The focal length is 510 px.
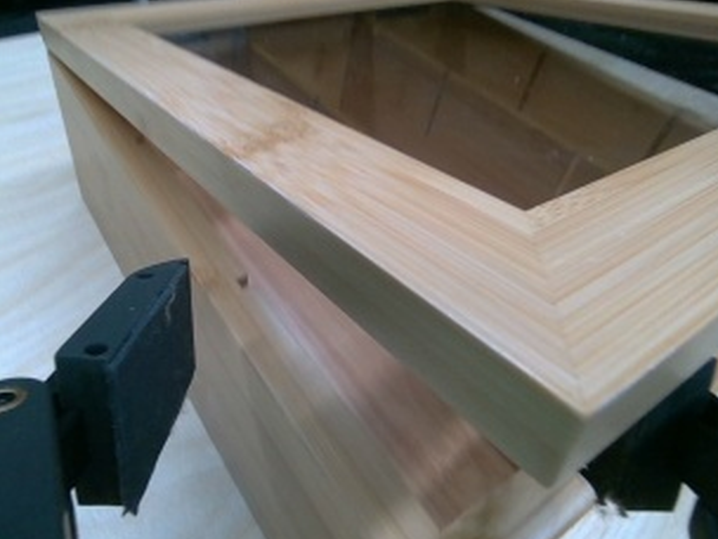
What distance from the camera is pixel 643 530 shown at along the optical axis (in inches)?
6.88

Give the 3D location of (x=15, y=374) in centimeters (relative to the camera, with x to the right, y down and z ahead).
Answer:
(-12.5, 3.8, 17.5)

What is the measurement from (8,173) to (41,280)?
3.34 inches

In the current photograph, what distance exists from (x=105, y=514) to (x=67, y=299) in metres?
0.09

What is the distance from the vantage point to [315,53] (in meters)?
0.26

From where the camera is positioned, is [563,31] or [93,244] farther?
[563,31]

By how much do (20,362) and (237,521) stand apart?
101 millimetres

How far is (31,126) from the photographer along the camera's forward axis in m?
0.28

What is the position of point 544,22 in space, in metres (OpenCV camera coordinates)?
(0.095, -0.128, 0.276)

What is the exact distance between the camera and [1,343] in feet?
0.60

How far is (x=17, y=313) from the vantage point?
0.19 m

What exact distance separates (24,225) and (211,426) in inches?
5.71

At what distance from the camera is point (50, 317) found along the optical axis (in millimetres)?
195

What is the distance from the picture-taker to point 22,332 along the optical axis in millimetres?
188

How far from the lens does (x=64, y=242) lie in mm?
224

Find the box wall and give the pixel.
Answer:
(282, 377)
